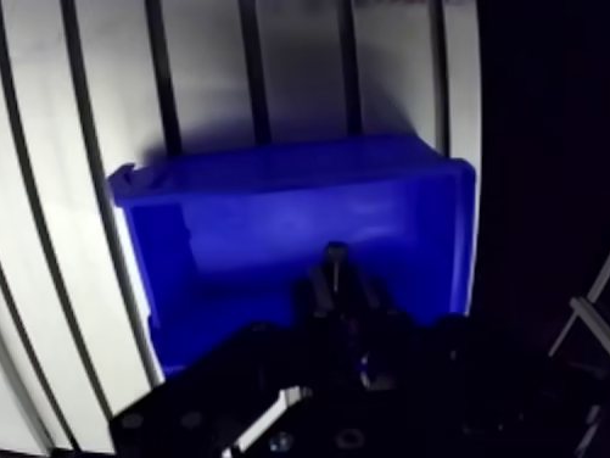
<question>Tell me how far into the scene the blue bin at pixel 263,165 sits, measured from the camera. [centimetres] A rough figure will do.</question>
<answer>Estimated at 22 cm.</answer>
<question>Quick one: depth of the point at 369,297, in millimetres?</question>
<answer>Approximately 152 mm.</answer>
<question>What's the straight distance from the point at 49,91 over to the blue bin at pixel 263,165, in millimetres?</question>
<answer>Looks like 136 mm.</answer>
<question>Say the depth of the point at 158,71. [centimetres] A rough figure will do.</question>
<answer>Looks like 24 cm.</answer>
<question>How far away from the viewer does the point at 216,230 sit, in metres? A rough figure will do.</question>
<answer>About 0.27 m.</answer>
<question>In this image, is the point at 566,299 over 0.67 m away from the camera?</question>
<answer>Yes.</answer>
